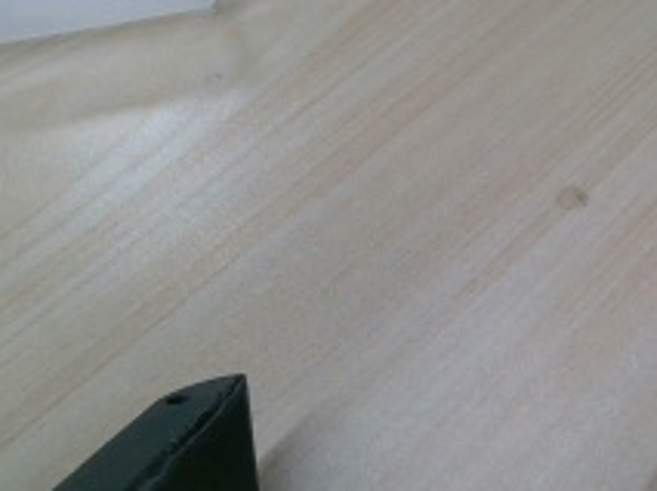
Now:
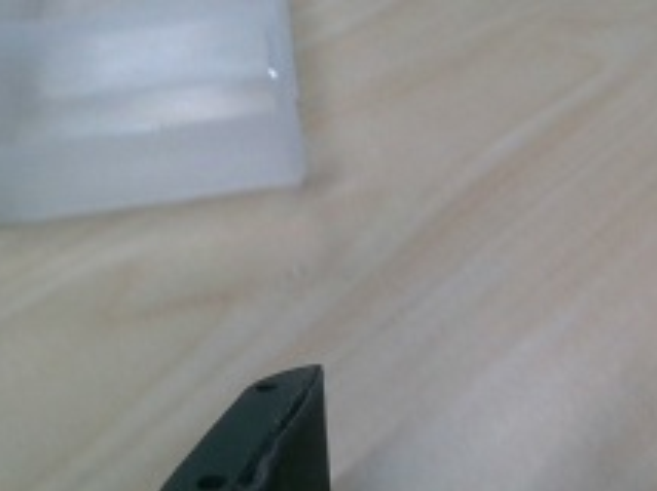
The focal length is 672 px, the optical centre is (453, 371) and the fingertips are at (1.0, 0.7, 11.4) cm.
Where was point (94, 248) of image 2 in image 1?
[19, 71]
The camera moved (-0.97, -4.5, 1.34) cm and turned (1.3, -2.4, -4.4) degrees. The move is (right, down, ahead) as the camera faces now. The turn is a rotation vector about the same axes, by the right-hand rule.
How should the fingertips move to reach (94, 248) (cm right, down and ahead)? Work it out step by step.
Same point in image 1: (19, 71)
Lens distortion: small
With the camera's turn undone = (19, 71) rotated by (-1.3, 2.4, 4.4) degrees = (85, 66)
Parallax in y = 66 − 248 = -182 px
Pixels from centre = 66 − 371 = -305 px
Depth = (focal length × move down − pixels from centre × move ahead) ÷ parallax = (672 × (-4.5) − (-305) × 1.34) ÷ (-182) = (-3024 − (-408.7)) ÷ (-182) = -2615.3 ÷ (-182) = 14.4 cm
Right of the camera = (x − centre x) × depth ÷ focal length = (94 − 453) × 14.4 ÷ 672 = -7.7 cm
Down from the camera = (y − centre y) × depth ÷ focal length = (248 − 371) × 14.4 ÷ 672 = -2.6 cm
Offset = (right, down, depth) − fingertips = (-7.7, -2.6, 14.4) − (1.0, 0.7, 11.4) = (-8.7, -3.3, 3.0) cm
Would closing now pinch that exact spot? no
